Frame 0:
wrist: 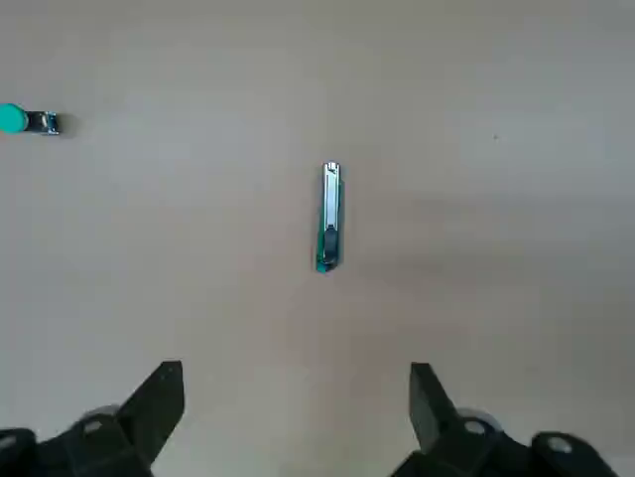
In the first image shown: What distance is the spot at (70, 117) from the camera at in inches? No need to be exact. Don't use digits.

twenty-three inches

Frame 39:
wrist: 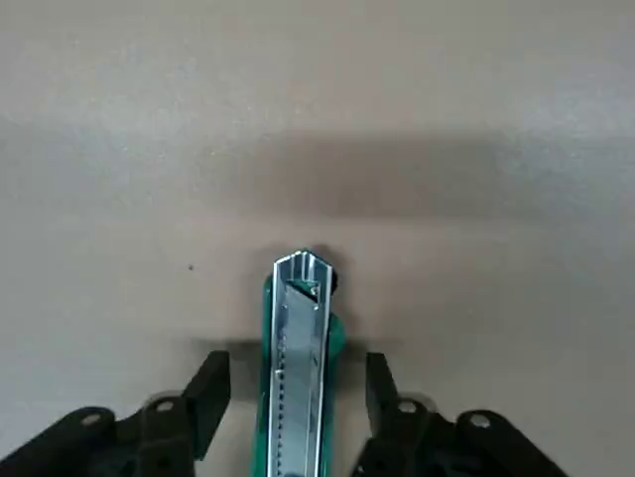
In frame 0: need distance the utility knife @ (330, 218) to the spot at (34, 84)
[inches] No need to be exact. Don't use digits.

nineteen inches

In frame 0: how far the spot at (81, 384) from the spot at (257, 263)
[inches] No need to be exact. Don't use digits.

fifteen inches

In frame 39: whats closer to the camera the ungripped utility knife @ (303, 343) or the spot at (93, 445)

the spot at (93, 445)

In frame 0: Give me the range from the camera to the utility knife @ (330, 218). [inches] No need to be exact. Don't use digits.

twenty-four inches

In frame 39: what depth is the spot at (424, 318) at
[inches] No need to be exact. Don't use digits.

six inches

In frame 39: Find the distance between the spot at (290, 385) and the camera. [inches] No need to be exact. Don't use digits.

five inches

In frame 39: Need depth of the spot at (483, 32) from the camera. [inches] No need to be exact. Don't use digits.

five inches

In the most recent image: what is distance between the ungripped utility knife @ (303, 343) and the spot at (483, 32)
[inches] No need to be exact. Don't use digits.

five inches

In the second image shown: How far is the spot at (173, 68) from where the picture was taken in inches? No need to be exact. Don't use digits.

five inches

